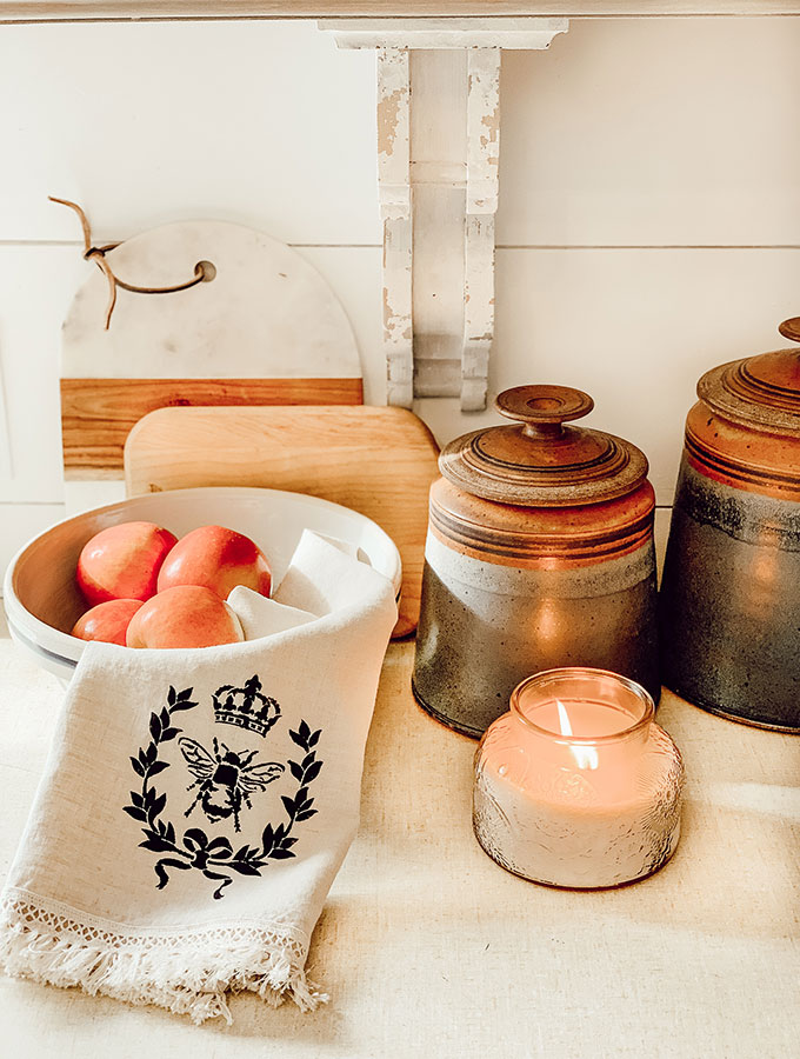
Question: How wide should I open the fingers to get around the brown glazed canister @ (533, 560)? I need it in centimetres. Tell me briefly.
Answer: 15.0 cm or so.

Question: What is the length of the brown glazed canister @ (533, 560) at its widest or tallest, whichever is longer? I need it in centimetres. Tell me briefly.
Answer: Probably 23.0 cm.

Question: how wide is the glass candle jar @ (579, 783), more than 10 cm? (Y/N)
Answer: Y

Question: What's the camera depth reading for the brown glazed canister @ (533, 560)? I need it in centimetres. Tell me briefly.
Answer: Depth: 104.1 cm.

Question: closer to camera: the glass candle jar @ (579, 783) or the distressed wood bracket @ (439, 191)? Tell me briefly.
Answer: the glass candle jar

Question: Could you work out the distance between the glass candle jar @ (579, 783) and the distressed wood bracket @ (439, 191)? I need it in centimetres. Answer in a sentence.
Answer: It's about 42.0 cm.

